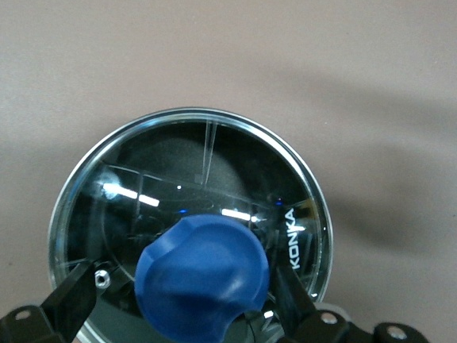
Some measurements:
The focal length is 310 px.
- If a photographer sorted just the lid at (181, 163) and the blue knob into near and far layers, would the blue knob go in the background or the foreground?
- the foreground
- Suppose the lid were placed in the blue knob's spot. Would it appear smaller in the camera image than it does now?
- no
